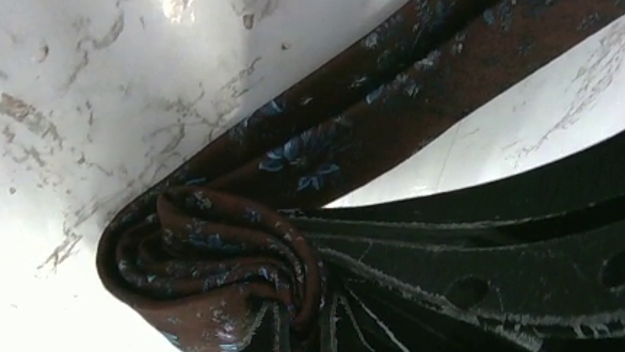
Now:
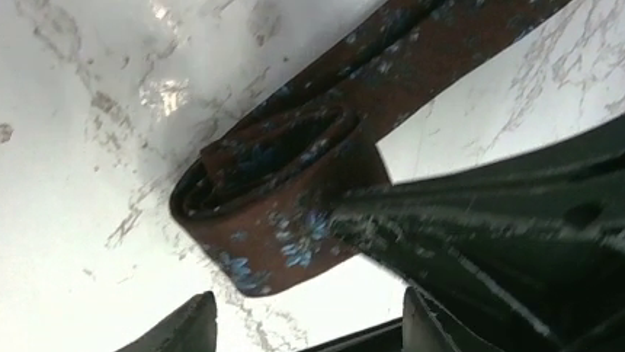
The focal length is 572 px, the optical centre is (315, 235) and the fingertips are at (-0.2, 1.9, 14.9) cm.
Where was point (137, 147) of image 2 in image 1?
[69, 163]
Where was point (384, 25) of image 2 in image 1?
[418, 22]
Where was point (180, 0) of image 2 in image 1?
out of view
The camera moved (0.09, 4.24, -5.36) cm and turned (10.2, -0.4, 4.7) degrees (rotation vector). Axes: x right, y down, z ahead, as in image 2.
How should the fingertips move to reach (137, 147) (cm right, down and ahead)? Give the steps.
Match in image 1: (69, 163)
Lens distortion: small
With the camera's turn undone = (69, 163) rotated by (-10.2, 0.4, -4.7) degrees = (74, 285)
Parallax in y = 285 - 147 = 138 px
Pixels from centre = 285 - 235 = 50 px
Depth = (focal length · move down - pixels from centre · move ahead) / parallax = (572 · 4.24 - 50 · (-5.36)) / 138 = (2425.28 - (-268)) / 138 = 2693.28 / 138 = 19.5 cm
Right of the camera = (x - centre x) · depth / focal length = (137 - 315) · 19.5 / 572 = -6.1 cm
Down from the camera = (y - centre y) · depth / focal length = (147 - 235) · 19.5 / 572 = -3.0 cm
From the fingertips = (right, down, depth) - fingertips = (-6.1, -3.0, 19.5) - (-0.2, 1.9, 14.9) = (-5.9, -4.9, 4.6) cm
Between the fingers? no
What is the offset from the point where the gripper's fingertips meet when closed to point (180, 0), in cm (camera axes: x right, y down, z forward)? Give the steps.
Match in image 1: out of view, so can't triangulate
Depth by eye ≈ 17.6 cm
Right of the camera = (x - centre x) · depth / focal length = (180 - 315) · 17.6 / 572 = -4.2 cm
Down from the camera = (y - centre y) · depth / focal length = (0 - 235) · 17.6 / 572 = -7.2 cm
From the fingertips = (right, down, depth) - fingertips = (-4.2, -7.2, 17.6) - (-0.2, 1.9, 14.9) = (-4.0, -9.1, 2.7) cm
Between the fingers? no
